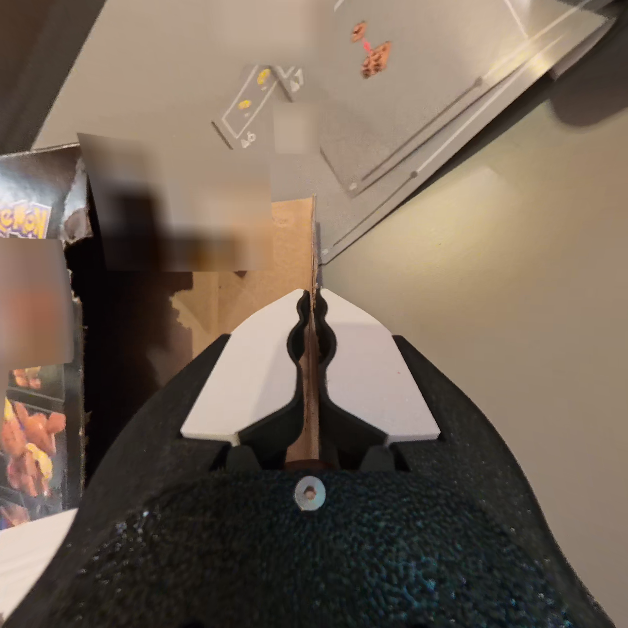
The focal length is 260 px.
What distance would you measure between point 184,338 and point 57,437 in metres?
0.082

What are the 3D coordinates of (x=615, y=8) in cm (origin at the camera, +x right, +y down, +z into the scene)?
(13.5, -13.6, 11.8)

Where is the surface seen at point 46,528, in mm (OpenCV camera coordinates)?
(-125, 100, 123)

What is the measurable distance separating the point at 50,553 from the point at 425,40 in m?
0.286

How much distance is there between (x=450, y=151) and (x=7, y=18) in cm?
38.4

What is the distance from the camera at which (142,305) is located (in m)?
0.196

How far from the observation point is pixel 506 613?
3.7 cm

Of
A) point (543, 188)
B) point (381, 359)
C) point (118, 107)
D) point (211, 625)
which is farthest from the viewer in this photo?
point (118, 107)

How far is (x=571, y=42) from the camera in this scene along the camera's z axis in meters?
0.103

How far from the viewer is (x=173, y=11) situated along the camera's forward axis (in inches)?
7.21

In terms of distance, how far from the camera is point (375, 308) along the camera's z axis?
16.0cm

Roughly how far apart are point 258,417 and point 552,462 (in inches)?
6.56

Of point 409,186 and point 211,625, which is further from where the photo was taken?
point 409,186

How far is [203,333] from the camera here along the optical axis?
0.607 feet

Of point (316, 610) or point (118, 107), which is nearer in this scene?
point (316, 610)

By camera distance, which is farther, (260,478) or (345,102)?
(345,102)

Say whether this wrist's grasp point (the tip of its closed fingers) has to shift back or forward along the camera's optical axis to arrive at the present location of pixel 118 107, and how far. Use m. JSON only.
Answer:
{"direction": "forward", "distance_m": 0.058}

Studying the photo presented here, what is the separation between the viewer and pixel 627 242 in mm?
126

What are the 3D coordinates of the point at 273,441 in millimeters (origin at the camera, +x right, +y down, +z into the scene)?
(-11, 34, 70)

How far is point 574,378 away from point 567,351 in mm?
14

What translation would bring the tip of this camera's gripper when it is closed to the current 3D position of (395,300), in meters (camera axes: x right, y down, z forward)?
(0.049, 0.003, 0.014)

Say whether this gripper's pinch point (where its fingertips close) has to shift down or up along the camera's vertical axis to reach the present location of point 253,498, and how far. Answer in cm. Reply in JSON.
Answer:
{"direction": "down", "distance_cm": 4.5}

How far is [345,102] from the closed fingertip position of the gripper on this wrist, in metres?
0.110

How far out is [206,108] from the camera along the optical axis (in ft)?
0.594

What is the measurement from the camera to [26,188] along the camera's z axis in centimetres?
12.8

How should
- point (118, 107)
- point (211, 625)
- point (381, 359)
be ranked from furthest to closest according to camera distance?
point (118, 107) → point (381, 359) → point (211, 625)

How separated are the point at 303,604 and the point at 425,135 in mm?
176
